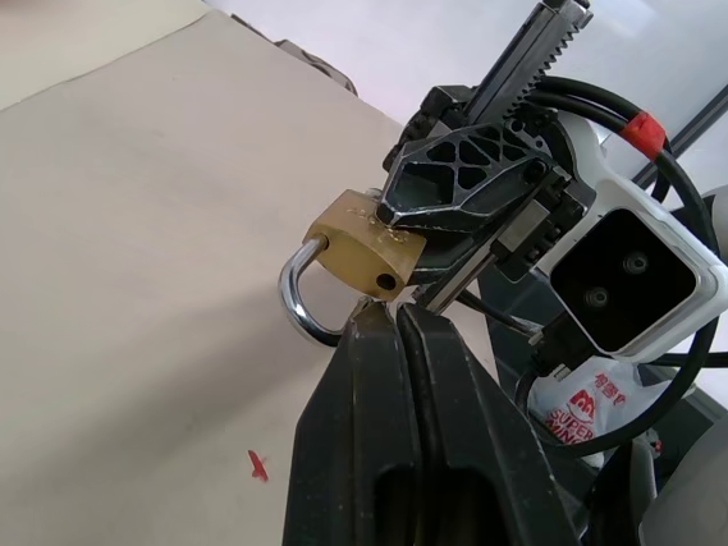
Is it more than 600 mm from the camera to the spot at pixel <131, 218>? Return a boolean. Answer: False
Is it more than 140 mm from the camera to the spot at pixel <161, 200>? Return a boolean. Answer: True
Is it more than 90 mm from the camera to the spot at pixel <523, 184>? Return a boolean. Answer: True
